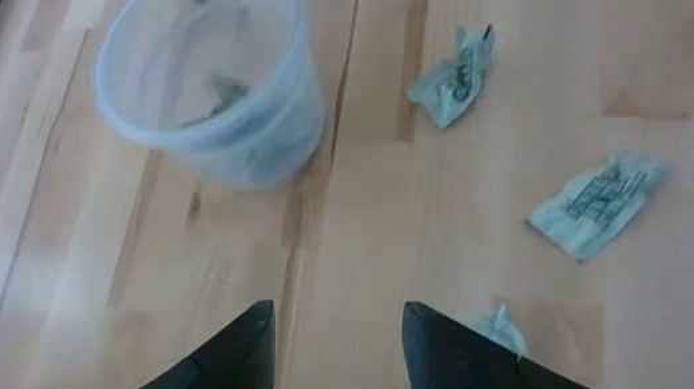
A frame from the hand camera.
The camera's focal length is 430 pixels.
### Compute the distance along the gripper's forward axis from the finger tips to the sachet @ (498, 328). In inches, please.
2.8 in.

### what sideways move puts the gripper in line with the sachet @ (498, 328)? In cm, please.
Right: 7.7 cm.

